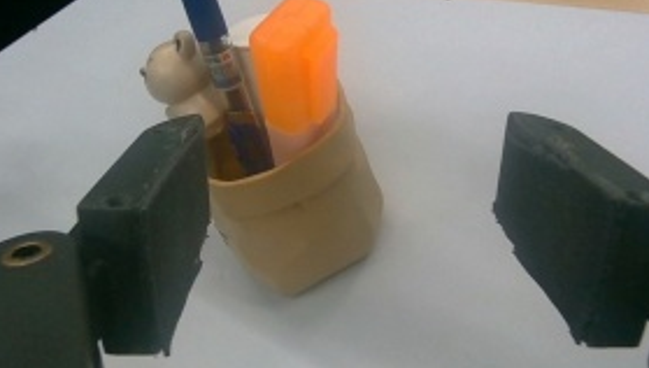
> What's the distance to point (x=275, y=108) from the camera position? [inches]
6.0in
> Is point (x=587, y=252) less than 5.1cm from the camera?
no
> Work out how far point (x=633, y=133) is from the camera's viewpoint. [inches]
9.3in
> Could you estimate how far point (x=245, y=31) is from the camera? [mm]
190mm
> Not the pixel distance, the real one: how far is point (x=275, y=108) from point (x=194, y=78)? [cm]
5.3cm
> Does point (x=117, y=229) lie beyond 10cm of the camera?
no
